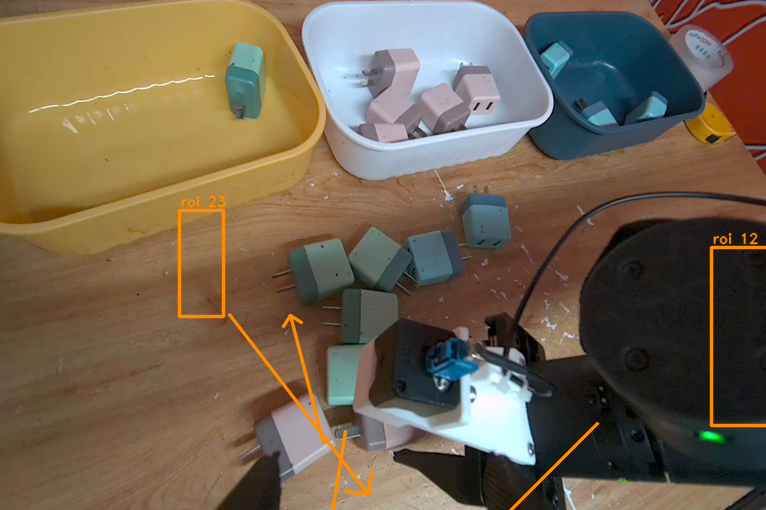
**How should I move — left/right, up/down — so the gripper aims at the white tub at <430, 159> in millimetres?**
You'd go 51 mm right and 30 mm up.

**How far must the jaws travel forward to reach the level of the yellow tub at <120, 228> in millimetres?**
Roughly 171 mm ahead of the tips.

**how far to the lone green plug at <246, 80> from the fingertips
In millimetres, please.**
approx 318 mm

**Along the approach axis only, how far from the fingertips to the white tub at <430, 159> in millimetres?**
About 287 mm along the axis.

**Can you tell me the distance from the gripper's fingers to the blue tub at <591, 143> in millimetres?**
I estimate 413 mm.

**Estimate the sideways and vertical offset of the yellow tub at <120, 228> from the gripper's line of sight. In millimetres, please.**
Move 183 mm left and 5 mm up.

